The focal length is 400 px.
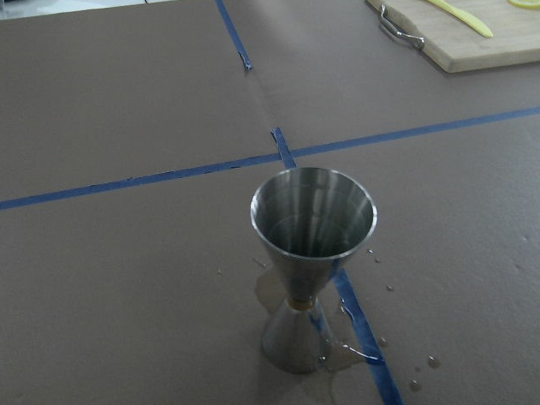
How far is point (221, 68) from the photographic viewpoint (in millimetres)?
461

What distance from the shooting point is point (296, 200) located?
17.4 centimetres

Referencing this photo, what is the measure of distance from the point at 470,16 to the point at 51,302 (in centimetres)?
54.8

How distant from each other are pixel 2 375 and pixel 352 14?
1.840 ft

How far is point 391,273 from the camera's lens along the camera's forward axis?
26.6 centimetres

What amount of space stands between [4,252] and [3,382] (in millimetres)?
99

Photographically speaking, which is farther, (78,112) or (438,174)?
(78,112)

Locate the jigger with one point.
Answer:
(310, 253)

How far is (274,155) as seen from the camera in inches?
13.87

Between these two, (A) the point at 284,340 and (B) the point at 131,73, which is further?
(B) the point at 131,73

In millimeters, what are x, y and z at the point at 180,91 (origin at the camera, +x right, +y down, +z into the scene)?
(-96, -120, 429)

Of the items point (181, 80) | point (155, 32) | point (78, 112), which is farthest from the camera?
point (155, 32)

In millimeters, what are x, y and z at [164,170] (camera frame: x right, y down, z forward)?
(-90, -27, 342)

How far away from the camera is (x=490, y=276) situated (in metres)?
0.263

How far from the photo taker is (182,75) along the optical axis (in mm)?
450

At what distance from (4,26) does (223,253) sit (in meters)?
0.519

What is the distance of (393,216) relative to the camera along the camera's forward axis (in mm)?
301

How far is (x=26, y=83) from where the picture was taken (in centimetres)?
44.6
